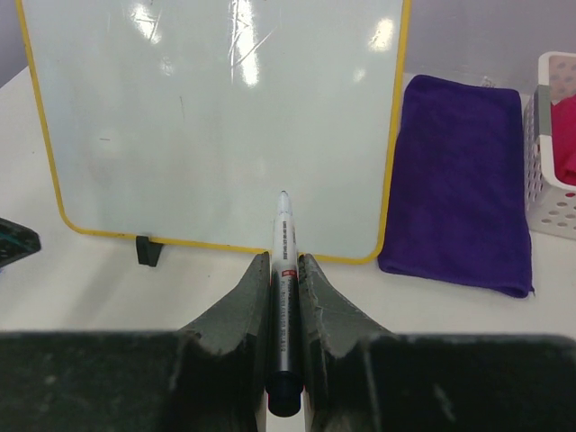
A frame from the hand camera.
I'd like the distance from the camera to pixel (x=372, y=89). Answer in millimeters. Leave out the unit.
Answer:
316
Please determine how far apart pixel (x=238, y=218) and pixel (x=258, y=52) are. Answer in millimeters. Leave out the unit.
Answer:
152
Can you tell how far pixel (x=565, y=178) is from the camera in millimeters? Leave out the unit.
Answer:
394
